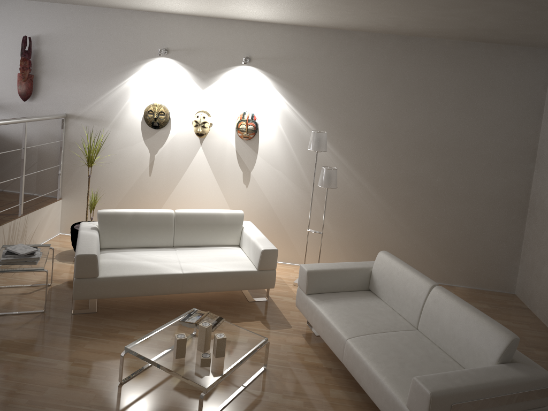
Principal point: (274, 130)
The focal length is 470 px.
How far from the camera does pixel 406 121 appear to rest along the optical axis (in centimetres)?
534

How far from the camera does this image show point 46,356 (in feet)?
11.0

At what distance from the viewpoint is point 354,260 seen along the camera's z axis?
5.53 m

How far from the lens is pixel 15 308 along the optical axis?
13.0 ft

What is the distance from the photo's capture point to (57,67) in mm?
5632

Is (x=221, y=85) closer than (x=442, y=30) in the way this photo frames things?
No

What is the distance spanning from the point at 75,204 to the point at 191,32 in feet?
8.37

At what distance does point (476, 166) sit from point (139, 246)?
148 inches

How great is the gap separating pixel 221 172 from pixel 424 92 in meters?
2.51

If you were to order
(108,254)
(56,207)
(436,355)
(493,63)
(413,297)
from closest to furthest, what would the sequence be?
(436,355), (413,297), (108,254), (493,63), (56,207)

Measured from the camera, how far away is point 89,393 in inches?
120

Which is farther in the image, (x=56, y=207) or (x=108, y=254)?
(x=56, y=207)

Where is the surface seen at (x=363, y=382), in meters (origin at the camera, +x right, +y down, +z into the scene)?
(0.58, 1.64, 3.05)

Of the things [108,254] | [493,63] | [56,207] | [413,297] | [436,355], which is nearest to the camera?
[436,355]

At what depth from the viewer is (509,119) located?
5.24 metres

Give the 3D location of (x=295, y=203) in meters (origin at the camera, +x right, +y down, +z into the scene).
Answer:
(0.25, 0.86, 5.53)

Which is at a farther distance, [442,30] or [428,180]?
[428,180]

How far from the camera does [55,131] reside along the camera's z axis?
5707 millimetres

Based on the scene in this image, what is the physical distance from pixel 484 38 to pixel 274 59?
2237mm

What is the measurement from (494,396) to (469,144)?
3153 mm

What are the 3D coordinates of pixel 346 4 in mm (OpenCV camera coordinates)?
(581, -1013, 3753)

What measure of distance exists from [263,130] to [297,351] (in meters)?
2.49

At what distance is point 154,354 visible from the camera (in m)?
3.10
